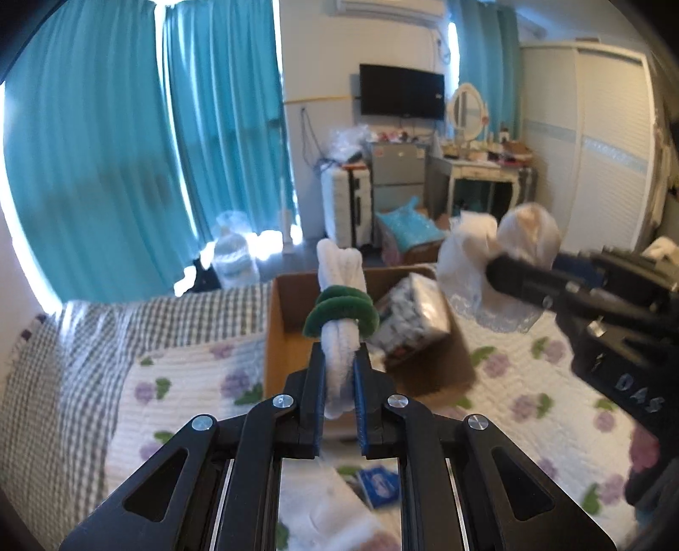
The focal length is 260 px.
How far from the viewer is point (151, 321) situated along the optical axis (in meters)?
0.42

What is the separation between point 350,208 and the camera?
170.2 centimetres

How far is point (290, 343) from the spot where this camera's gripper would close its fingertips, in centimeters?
26.4

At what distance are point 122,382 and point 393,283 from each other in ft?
1.54

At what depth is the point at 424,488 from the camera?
44mm

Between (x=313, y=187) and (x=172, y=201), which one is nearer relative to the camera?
(x=172, y=201)

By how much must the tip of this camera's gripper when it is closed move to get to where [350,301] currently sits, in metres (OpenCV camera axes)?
(0.006, -0.028, -0.017)

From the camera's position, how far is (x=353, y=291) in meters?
0.12

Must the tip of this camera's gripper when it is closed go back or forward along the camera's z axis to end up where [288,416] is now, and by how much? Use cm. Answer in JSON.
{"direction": "back", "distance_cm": 5.6}

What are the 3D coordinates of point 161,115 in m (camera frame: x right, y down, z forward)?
(-1.283, -1.251, 1.294)

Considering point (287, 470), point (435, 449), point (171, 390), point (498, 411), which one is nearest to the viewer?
point (435, 449)

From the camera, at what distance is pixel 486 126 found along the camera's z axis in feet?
5.59

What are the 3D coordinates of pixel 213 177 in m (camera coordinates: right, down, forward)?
(-0.986, -0.866, 1.803)

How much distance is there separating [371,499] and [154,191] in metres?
1.86

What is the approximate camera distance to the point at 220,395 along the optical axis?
0.32 m

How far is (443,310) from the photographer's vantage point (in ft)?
0.97

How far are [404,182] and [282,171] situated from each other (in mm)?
951

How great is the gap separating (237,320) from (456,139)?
2.13 metres

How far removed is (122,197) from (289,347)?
4.474 ft

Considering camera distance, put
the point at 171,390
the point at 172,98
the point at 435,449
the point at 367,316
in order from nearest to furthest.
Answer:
the point at 435,449
the point at 367,316
the point at 171,390
the point at 172,98

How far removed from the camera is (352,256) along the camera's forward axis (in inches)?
5.35

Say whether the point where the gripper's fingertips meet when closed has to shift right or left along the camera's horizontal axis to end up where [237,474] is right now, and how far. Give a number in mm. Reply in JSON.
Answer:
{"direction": "left", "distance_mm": 23}

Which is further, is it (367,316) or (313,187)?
(313,187)

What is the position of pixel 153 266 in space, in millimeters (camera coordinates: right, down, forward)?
(-1123, -119, 1326)

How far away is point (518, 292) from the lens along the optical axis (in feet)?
0.31

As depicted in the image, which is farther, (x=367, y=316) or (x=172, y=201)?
(x=172, y=201)

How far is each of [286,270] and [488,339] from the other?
5.304ft
